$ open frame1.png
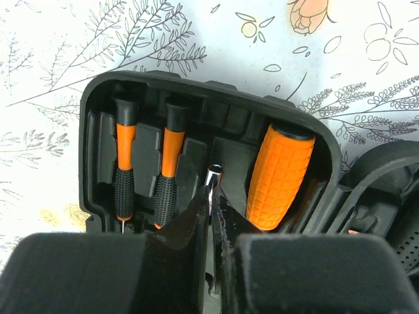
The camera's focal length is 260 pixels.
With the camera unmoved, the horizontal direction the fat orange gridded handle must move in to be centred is left.
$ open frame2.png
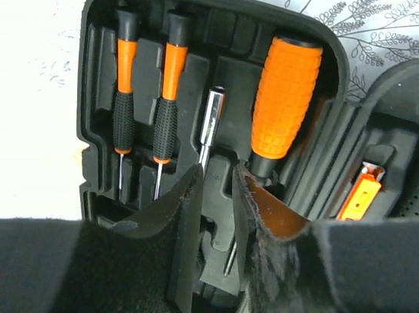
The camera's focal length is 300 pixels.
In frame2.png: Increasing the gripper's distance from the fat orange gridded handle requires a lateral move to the left.
